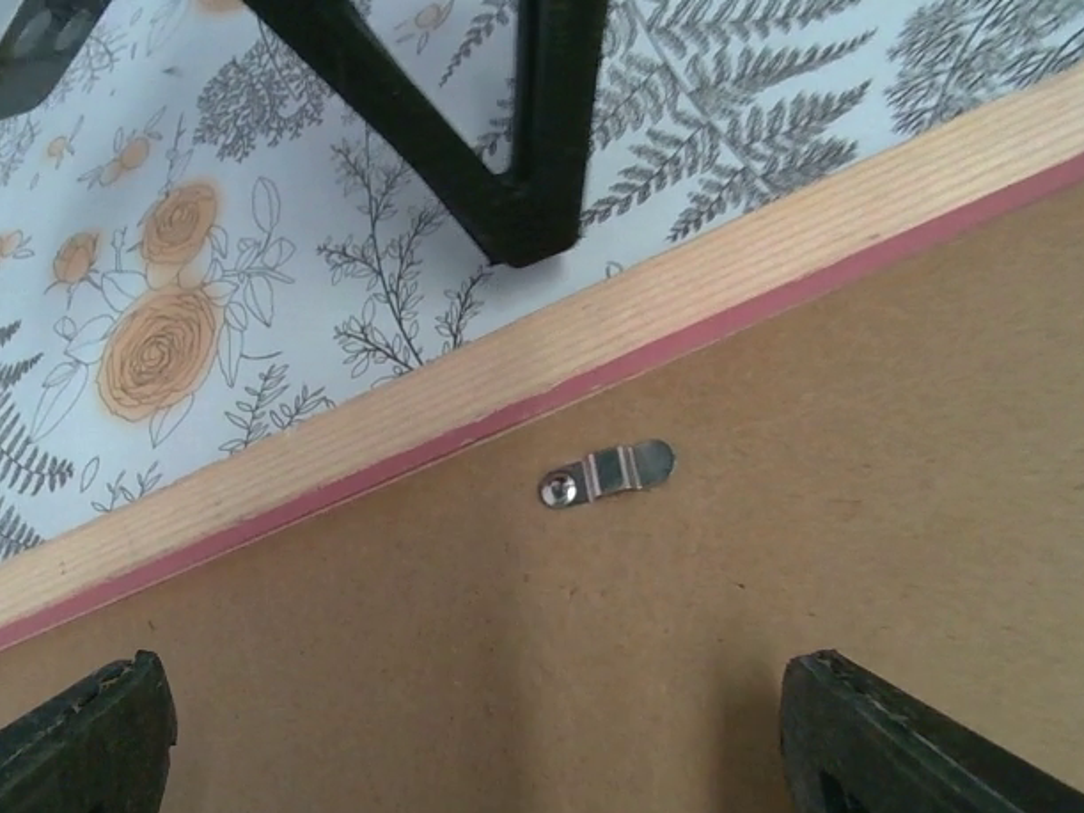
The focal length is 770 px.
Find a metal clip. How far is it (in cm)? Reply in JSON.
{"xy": [623, 469], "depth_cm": 12.7}
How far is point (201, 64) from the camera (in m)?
0.24
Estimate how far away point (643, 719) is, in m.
0.11
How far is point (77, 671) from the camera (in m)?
0.16
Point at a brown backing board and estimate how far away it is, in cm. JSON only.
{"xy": [472, 666], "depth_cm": 12.7}
